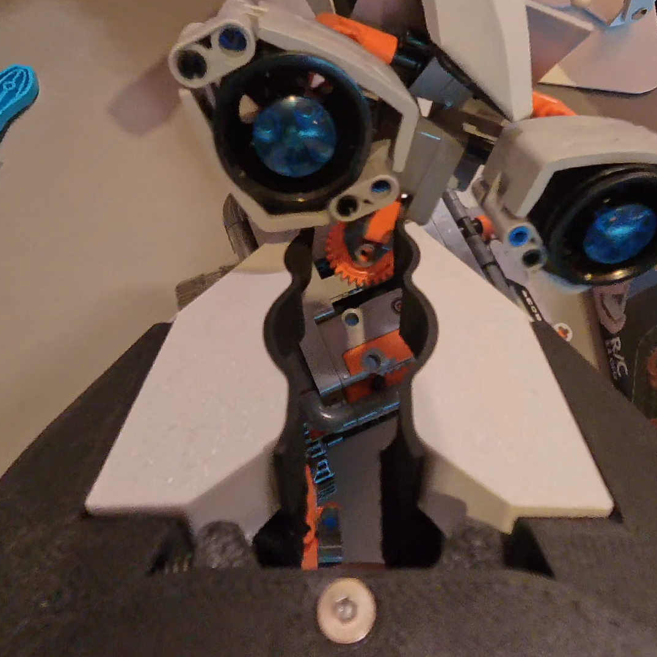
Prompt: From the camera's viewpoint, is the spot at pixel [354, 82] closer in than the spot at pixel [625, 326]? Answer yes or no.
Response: Yes

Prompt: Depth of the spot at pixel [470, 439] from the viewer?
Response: Approx. 0.073 m

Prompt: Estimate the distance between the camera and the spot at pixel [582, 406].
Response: Approx. 0.077 m

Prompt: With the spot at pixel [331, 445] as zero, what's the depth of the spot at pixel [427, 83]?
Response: Approx. -0.162 m

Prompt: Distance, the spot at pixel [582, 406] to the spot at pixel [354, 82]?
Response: Approx. 0.068 m

